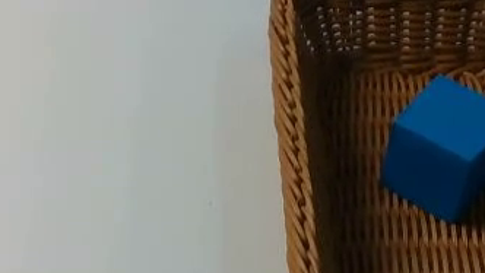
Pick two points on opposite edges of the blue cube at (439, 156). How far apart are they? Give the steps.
Physical size ~ 6.9 cm
Edges: (416, 203), (473, 90)
Apparent size = sqrt((473 - 416)**2 + (203 - 90)**2) = 127 px
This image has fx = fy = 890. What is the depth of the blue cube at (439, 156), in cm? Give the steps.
Depth = focal length * physical size / apparent size = 890 * 6.9 / 127 = 48.4 cm
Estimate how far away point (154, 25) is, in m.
0.628
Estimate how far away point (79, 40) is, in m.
0.614
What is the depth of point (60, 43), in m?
0.611
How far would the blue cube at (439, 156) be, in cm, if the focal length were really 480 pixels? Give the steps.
Depth = focal length * physical size / apparent size = 480 * 6.9 / 127 = 26.1 cm
